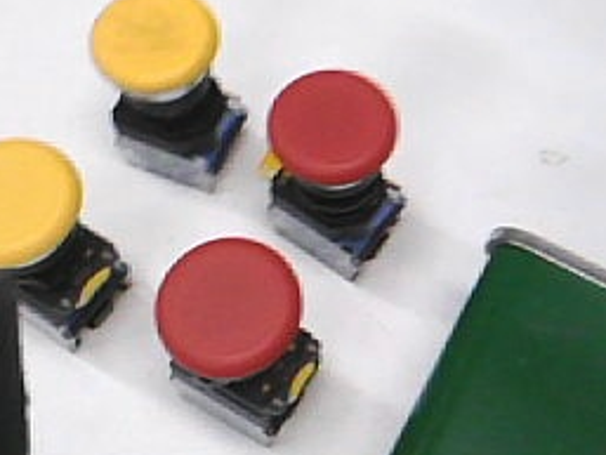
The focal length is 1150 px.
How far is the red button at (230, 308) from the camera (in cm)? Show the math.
Real span ≈ 3.7 cm
Edge pixels: (156, 308), (300, 308)
Apparent span = 300 - 156 = 144 px
Distance = focal length * real span / apparent span = 1150 * 3.7 / 144 = 29.5 cm
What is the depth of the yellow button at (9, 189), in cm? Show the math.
Real span ≈ 3.7 cm
Edge pixels: (9, 140), (9, 267)
Apparent span = 267 - 140 = 127 px
Distance = focal length * real span / apparent span = 1150 * 3.7 / 127 = 33.5 cm
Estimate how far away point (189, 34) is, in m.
0.346
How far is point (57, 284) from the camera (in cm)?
34.0
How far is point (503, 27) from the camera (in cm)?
44.3
